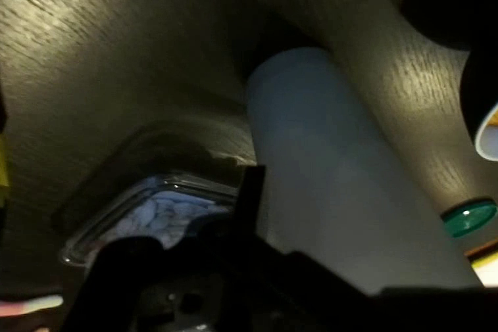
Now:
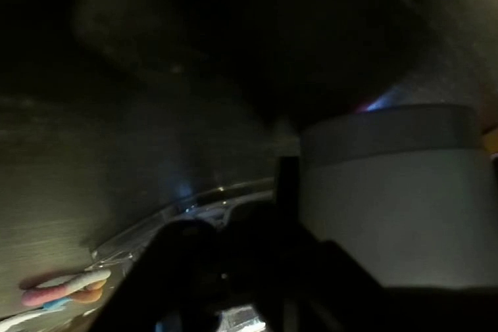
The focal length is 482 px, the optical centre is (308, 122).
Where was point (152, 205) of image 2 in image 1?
[135, 170]
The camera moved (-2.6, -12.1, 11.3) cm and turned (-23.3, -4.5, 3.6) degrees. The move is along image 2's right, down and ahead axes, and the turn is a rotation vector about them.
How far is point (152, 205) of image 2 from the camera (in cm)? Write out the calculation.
In image 1: (135, 170)
Lens distortion: small
Without the rotation = (135, 170) rotated by (23.3, 4.5, -3.6) degrees = (168, -20)
Shift in y = -20 - 205 = -225 px
Pixels from centre = -20 - 122 = -142 px
Depth = (focal length × move down - pixels from centre × move ahead) / shift = (482 × (-12.1) - (-142) × 11.3) / (-225) = (-5832.2 - (-1604.6)) / (-225) = -4227.6 / (-225) = 18.8 cm
